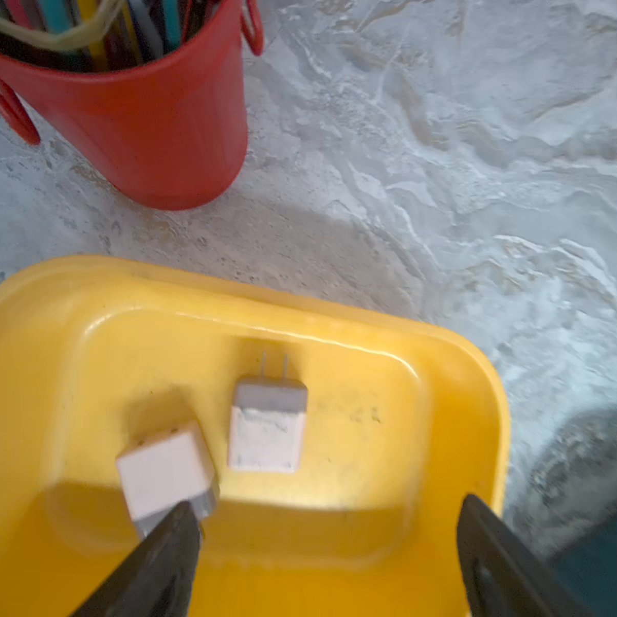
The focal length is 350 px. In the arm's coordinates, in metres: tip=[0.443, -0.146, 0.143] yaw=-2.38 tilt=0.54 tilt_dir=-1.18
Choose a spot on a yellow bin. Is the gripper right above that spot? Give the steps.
Yellow bin: pixel (19, 342)
Going straight down, the gripper lands at: (291, 417)
Offset right in the picture ≈ -0.123 m
Offset up in the picture ≈ 0.040 m
Picture right, in the arm's axes = (cos(yaw), sin(yaw)) = (cos(-2.38), sin(-2.38)) = (-0.724, -0.690)
Picture up, in the arm's axes = (-sin(yaw), cos(yaw)) = (0.690, -0.724)
Move = offset right * picture right + offset up * picture up = -0.123 * (-0.724, -0.690) + 0.040 * (0.690, -0.724) = (0.117, 0.056) m
Goal = tip + move = (0.443, -0.146) + (0.117, 0.056) = (0.560, -0.090) m
Length of the move = sqrt(0.117^2 + 0.056^2) = 0.130 m
Lined up (within 0.02 m)? 0.130 >= 0.02, so no
